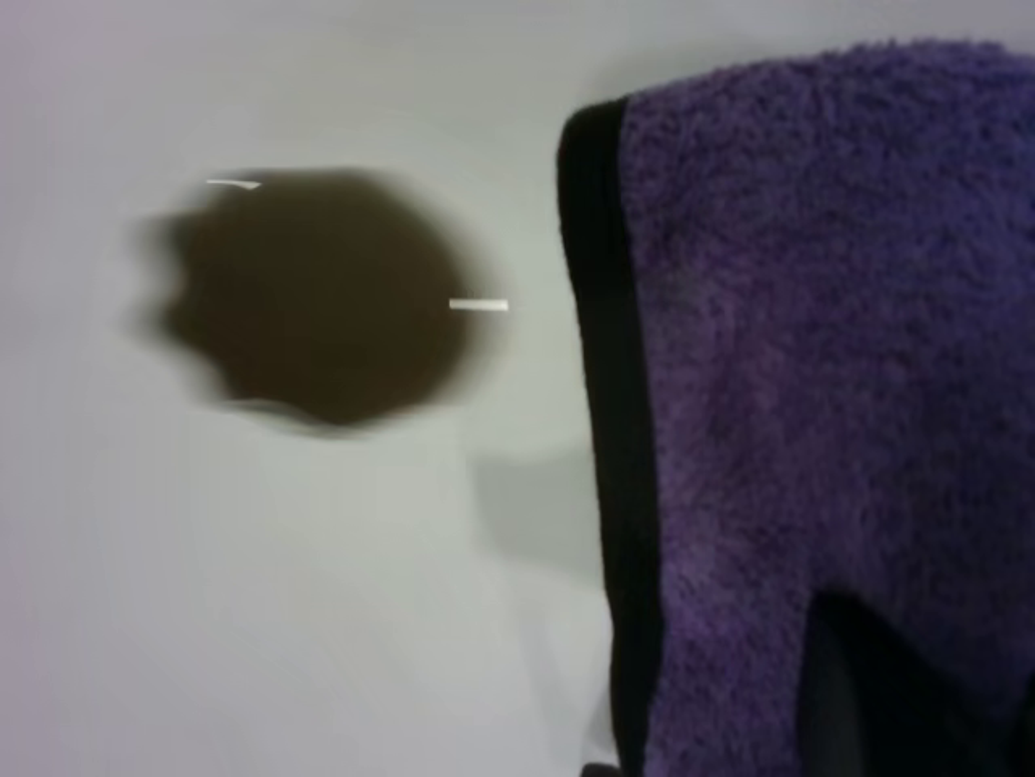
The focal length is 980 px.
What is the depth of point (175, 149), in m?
0.212
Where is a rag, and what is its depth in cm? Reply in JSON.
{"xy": [809, 324], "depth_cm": 10.9}
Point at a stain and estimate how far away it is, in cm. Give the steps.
Pixel: (316, 300)
Opposite edges: (164, 299), (448, 299)
Apparent size = 448 - 164 = 284 px
True size ≈ 6.3 cm
Depth = focal length * true size / apparent size = 980 * 6.3 / 284 = 21.7 cm
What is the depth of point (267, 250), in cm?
21.4
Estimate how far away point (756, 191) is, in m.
0.106
